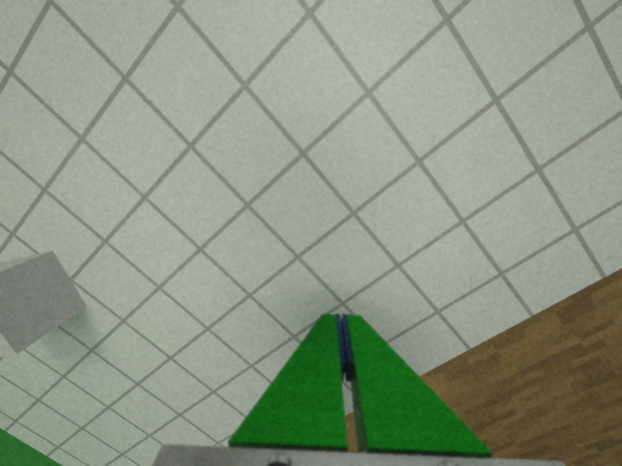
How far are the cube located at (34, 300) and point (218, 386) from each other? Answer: 11.7 cm
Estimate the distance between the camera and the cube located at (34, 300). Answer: 13.8 cm
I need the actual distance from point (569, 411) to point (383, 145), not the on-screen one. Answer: 182.1 cm
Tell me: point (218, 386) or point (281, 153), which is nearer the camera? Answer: point (281, 153)
